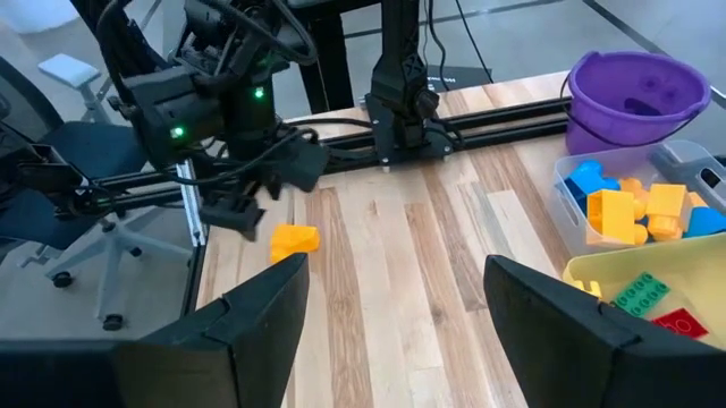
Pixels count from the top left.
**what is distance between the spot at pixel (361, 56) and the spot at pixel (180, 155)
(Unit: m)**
Approx. 2.324 m.

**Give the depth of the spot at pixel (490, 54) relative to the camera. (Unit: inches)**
Approx. 96.9 in.

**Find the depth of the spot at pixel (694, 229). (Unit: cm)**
Approx. 44.2 cm.

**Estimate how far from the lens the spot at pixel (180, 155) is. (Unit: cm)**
Approx. 32.5 cm.

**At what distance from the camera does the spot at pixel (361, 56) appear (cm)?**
Approx. 244.2 cm.

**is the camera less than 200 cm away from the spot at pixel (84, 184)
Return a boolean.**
True

